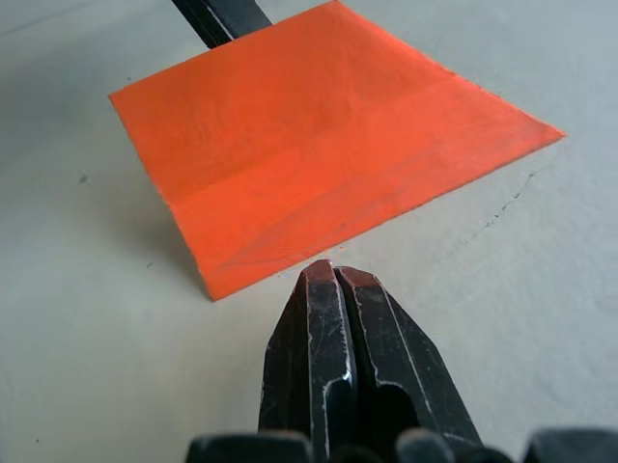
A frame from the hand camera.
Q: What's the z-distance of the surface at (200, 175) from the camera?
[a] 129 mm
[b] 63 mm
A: a
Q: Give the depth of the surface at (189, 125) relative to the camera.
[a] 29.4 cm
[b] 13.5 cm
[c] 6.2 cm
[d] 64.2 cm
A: b
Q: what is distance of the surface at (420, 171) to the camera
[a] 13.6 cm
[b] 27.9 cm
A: a
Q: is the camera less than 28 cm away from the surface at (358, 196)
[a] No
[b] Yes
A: b
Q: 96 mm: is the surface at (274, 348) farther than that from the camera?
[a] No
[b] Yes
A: a
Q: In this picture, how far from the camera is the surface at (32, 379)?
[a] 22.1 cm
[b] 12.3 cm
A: b
